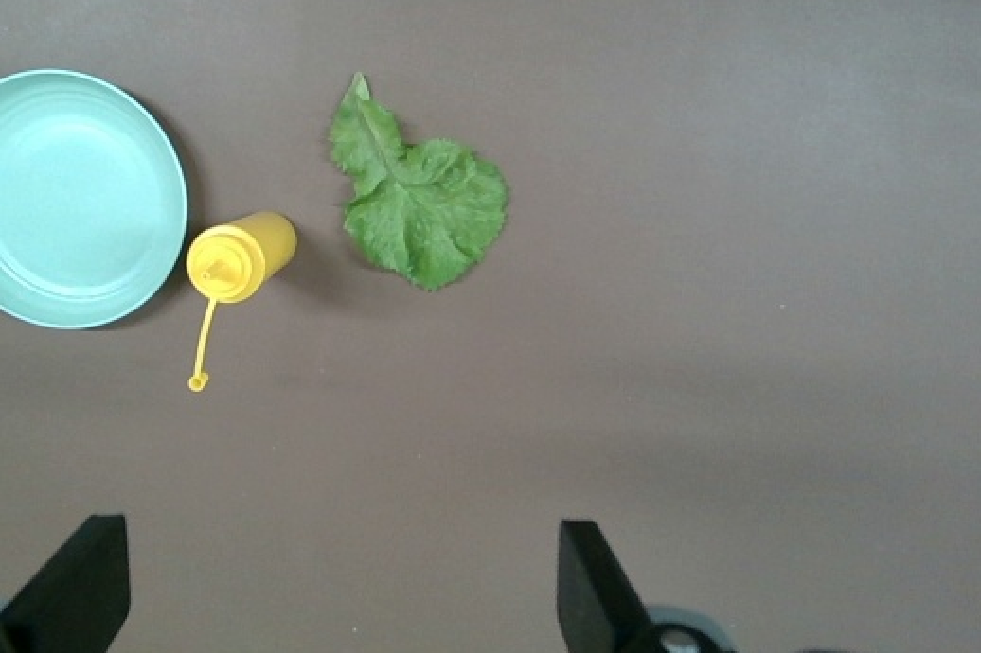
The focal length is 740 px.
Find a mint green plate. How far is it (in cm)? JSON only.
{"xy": [59, 190], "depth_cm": 57.5}
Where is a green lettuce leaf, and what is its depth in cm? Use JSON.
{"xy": [425, 214], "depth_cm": 56.2}
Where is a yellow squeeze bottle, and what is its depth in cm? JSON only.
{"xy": [235, 256], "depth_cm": 42.9}
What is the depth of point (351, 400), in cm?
60.1
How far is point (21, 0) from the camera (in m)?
0.56
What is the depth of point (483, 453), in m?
0.60
